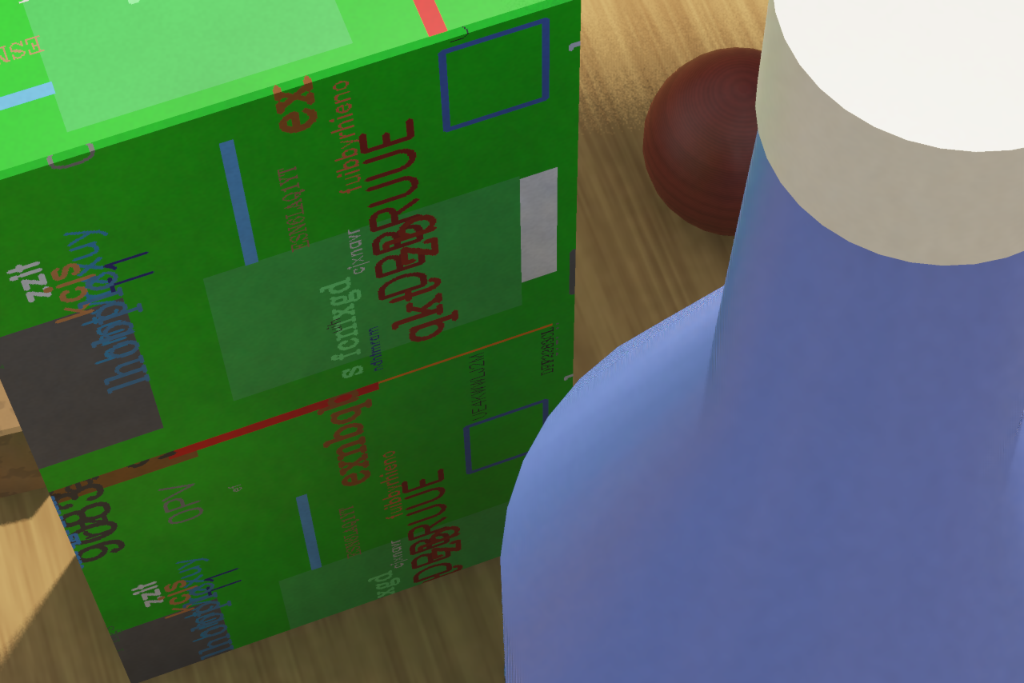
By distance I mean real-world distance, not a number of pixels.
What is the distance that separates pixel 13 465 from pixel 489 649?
4.03 inches

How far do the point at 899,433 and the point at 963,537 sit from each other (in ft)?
0.079

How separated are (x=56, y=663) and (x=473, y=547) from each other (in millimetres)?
86

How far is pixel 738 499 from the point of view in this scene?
0.244m

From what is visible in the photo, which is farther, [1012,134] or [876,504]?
[876,504]

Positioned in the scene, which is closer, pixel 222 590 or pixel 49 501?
pixel 222 590

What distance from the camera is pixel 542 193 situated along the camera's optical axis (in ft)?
1.231

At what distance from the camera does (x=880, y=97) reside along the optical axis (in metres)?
0.184

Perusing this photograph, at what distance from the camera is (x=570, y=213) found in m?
0.384

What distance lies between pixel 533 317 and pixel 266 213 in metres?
0.071

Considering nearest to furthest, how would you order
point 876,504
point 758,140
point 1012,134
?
point 1012,134
point 758,140
point 876,504

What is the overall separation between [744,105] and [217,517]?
143 mm

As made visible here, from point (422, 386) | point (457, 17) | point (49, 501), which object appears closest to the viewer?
point (457, 17)

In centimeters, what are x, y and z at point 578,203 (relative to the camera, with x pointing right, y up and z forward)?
(1.5, 3.0, 53.2)

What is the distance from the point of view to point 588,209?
0.531m

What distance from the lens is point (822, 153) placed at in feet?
0.625

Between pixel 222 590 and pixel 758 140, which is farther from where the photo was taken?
pixel 222 590

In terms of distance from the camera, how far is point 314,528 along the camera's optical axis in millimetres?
449

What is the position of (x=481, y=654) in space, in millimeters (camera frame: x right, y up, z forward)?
(-6, -62, 483)

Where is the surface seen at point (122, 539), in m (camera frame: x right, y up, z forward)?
(-0.068, -0.035, 0.424)

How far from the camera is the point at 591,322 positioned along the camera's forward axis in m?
0.518

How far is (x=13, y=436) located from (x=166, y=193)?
0.505 feet

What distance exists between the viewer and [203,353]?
379mm
